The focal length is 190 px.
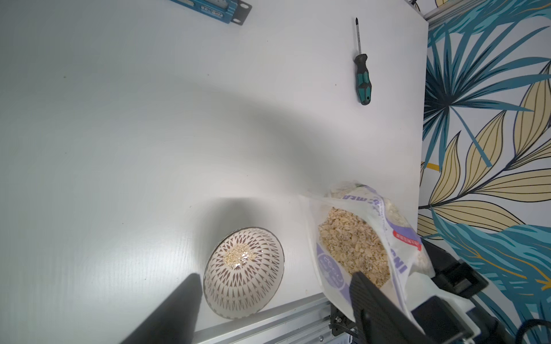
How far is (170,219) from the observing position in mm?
263

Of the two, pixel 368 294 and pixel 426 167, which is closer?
pixel 368 294

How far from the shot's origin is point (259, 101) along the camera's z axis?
1.068 ft

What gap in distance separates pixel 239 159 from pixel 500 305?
2.372 ft

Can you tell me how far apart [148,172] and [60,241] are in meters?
0.108

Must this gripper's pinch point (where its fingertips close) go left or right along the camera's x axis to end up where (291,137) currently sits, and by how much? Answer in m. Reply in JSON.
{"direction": "right", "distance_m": 0.030}

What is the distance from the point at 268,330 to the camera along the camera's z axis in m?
0.341

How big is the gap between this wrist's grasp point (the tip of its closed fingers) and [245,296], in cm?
22.5

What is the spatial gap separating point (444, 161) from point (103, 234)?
2.669 ft

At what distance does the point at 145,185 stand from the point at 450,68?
0.839 meters

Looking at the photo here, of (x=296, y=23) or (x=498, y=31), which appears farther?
(x=498, y=31)

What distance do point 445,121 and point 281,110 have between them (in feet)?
1.866

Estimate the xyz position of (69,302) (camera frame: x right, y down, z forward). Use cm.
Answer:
(-23.0, 13.7, 21.5)

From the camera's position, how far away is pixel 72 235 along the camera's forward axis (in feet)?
0.709

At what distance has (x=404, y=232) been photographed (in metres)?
0.186

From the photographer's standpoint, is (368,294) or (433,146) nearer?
(368,294)

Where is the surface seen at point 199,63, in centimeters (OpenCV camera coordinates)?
(-10.8, -14.5, 27.8)

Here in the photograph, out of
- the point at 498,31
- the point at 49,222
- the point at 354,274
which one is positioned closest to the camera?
the point at 354,274

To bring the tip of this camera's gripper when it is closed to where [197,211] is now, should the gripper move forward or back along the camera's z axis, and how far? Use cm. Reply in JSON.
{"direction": "forward", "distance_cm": 18.5}

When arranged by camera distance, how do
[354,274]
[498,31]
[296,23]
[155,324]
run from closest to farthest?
1. [155,324]
2. [354,274]
3. [296,23]
4. [498,31]

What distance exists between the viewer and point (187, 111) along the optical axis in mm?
271

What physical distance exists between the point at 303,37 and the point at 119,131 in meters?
0.340

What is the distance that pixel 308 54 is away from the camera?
0.374 metres

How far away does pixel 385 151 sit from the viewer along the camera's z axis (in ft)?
1.661

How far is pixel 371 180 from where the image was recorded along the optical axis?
18.83 inches

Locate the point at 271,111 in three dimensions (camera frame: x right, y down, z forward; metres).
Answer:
(-0.006, -0.098, 0.337)

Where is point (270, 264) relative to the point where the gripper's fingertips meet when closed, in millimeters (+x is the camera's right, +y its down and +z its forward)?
(-7, 84, 204)
